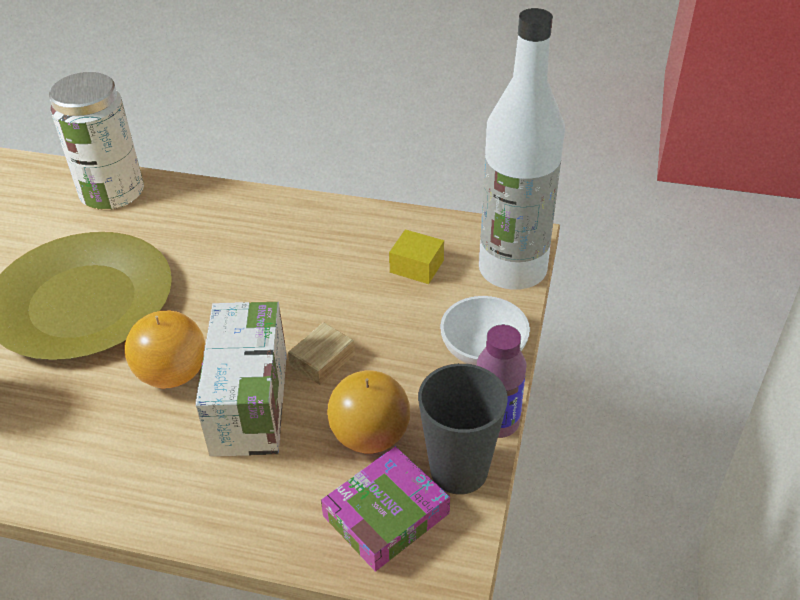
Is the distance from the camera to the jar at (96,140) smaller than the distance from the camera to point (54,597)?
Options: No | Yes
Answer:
Yes
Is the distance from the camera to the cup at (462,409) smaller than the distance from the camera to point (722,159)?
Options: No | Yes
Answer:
Yes
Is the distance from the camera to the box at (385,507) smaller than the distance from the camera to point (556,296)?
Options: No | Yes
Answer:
Yes
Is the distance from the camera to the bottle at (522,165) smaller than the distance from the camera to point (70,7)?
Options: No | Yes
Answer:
Yes
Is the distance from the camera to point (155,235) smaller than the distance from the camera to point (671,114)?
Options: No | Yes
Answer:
Yes
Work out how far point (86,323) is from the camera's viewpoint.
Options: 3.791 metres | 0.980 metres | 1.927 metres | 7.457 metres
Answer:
0.980 metres
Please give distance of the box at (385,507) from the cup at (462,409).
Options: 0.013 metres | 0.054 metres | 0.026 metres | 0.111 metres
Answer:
0.111 metres
